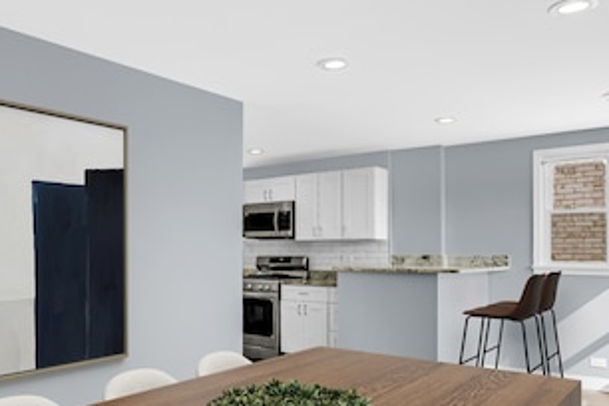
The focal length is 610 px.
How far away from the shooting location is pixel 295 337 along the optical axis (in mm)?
6225

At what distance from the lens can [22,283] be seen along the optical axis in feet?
8.87

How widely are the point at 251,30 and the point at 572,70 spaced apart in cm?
191

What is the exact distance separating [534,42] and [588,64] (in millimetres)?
570

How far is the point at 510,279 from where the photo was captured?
224 inches

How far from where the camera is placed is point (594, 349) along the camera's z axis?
207 inches

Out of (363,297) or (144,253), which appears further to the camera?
(363,297)

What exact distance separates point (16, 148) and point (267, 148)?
349 centimetres

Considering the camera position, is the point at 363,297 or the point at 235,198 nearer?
the point at 235,198

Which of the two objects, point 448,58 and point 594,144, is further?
point 594,144

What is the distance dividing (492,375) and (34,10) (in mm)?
2407

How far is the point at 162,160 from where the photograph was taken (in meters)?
3.54

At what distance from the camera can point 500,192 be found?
5.78 m

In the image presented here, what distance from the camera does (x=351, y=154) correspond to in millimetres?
6551

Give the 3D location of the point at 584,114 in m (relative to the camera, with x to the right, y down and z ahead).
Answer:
(2.03, -0.62, 4.84)

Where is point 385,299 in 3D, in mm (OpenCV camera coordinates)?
(642, 807, 4993)

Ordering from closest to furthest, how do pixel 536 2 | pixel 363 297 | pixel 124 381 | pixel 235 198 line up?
pixel 124 381 → pixel 536 2 → pixel 235 198 → pixel 363 297

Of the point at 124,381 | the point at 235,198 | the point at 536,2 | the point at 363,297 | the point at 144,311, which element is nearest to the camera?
the point at 124,381

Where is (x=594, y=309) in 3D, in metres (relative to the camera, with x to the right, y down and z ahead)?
(2.40, 0.92, 5.29)

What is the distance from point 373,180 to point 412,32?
325 centimetres

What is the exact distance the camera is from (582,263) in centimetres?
543

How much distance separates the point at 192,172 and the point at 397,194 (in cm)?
306

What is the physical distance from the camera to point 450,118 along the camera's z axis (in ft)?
16.0
